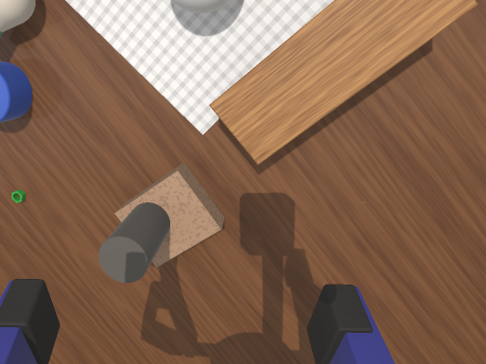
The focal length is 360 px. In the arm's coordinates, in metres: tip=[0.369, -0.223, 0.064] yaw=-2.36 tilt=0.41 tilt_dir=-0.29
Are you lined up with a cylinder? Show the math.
Cylinder: at (134, 243)
Where the gripper would land: (230, 167)
Error right in the image ≈ -0.047 m
Error up in the image ≈ -0.029 m
Image right, in the arm's axes = (cos(yaw), sin(yaw)) = (cos(-2.36), sin(-2.36)) = (-0.710, -0.704)
Image up, in the arm's axes = (-sin(yaw), cos(yaw)) = (0.704, -0.710)
Move = error right * image right + error up * image up = -0.047 * (-0.710, -0.704) + (-0.029) * (0.704, -0.710) = (0.013, 0.054) m
New position = tip + move = (0.369, -0.223) + (0.013, 0.054) = (0.382, -0.169) m
Distance to move = sqrt(0.013^2 + 0.054^2) = 0.056 m
Lined up (within 0.02 m)? 0.056 >= 0.02, so no
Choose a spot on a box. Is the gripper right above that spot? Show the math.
Box: at (181, 210)
Where the gripper would land: (230, 167)
Error right in the image ≈ -0.032 m
Error up in the image ≈ -0.029 m
Image right, in the arm's axes = (cos(yaw), sin(yaw)) = (cos(-2.36), sin(-2.36)) = (-0.710, -0.704)
Image up, in the arm's axes = (-sin(yaw), cos(yaw)) = (0.704, -0.710)
Move = error right * image right + error up * image up = -0.032 * (-0.710, -0.704) + (-0.029) * (0.704, -0.710) = (0.002, 0.043) m
New position = tip + move = (0.369, -0.223) + (0.002, 0.043) = (0.371, -0.180) m
Distance to move = sqrt(0.002^2 + 0.043^2) = 0.043 m
Lined up (within 0.02 m)? 0.043 >= 0.02, so no
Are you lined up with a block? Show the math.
Block: at (345, 47)
Where the gripper would land: (230, 167)
Error right in the image ≈ 0.060 m
Error up in the image ≈ 0.084 m
Image right, in the arm's axes = (cos(yaw), sin(yaw)) = (cos(-2.36), sin(-2.36)) = (-0.710, -0.704)
Image up, in the arm's axes = (-sin(yaw), cos(yaw)) = (0.704, -0.710)
Move = error right * image right + error up * image up = 0.060 * (-0.710, -0.704) + 0.084 * (0.704, -0.710) = (0.017, -0.102) m
New position = tip + move = (0.369, -0.223) + (0.017, -0.102) = (0.386, -0.325) m
Distance to move = sqrt(0.017^2 + (-0.102)^2) = 0.103 m
Lined up (within 0.02 m)? 0.103 >= 0.02, so no
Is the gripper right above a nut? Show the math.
Nut: at (16, 198)
Where the gripper would land: (230, 167)
Error right in the image ≈ -0.182 m
Error up in the image ≈ -0.044 m
Image right, in the arm's axes = (cos(yaw), sin(yaw)) = (cos(-2.36), sin(-2.36)) = (-0.710, -0.704)
Image up, in the arm's axes = (-sin(yaw), cos(yaw)) = (0.704, -0.710)
Move = error right * image right + error up * image up = -0.182 * (-0.710, -0.704) + (-0.044) * (0.704, -0.710) = (0.098, 0.159) m
New position = tip + move = (0.369, -0.223) + (0.098, 0.159) = (0.467, -0.064) m
Distance to move = sqrt(0.098^2 + 0.159^2) = 0.187 m
Lined up (within 0.02 m)? 0.187 >= 0.02, so no
